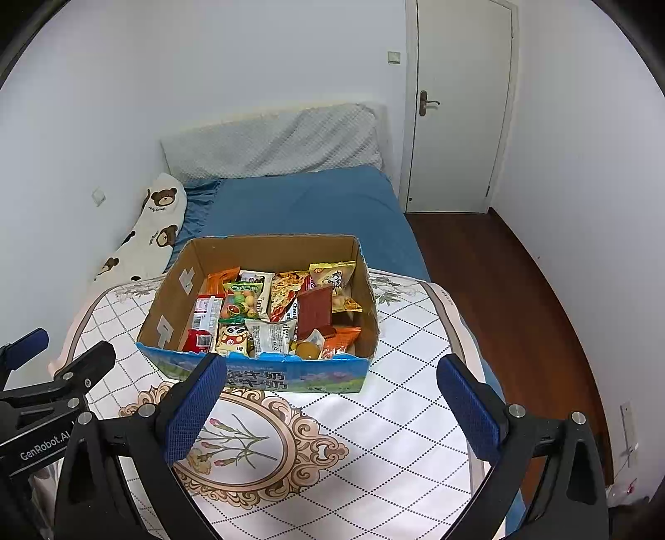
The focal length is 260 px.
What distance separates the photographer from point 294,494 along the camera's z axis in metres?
0.265

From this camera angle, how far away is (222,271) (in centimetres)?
49.4

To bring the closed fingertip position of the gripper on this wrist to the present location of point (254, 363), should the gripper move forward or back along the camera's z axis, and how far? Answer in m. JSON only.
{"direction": "forward", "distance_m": 0.155}

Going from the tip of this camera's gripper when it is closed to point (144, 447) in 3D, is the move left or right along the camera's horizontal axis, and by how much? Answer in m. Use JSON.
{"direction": "left", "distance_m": 0.051}

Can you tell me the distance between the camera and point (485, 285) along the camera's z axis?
4.698 feet

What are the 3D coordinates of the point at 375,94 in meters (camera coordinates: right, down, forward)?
(0.276, -1.161, 1.268)

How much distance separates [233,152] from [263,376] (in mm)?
1554

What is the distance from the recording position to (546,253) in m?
1.339

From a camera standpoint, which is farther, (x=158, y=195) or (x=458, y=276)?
(x=458, y=276)

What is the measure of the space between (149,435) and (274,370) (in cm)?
25.9

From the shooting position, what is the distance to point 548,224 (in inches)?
49.90

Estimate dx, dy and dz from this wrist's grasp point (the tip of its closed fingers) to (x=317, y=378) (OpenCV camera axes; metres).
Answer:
(-0.018, 0.089, 0.187)

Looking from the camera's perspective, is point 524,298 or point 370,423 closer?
point 370,423

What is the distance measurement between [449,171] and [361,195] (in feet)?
3.052

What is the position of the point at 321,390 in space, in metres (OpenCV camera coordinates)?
(-0.013, 0.158, 0.350)

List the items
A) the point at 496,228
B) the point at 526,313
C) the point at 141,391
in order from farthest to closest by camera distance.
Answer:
the point at 496,228 > the point at 526,313 > the point at 141,391

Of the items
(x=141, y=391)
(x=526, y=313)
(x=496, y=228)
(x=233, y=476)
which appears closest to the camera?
(x=233, y=476)

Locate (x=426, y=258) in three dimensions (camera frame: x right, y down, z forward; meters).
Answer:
(0.633, -0.154, 1.610)

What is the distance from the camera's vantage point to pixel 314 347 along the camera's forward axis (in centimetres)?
34.8

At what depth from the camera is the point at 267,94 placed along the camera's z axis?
1222 mm

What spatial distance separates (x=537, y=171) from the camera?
1.231m

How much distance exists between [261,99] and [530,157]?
1864 mm

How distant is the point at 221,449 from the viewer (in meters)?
0.296

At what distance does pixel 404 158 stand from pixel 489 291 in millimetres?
1081

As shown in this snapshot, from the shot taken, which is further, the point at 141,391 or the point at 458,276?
the point at 458,276

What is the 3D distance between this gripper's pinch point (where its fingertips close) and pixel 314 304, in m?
0.263

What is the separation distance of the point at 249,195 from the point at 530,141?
6.412 ft
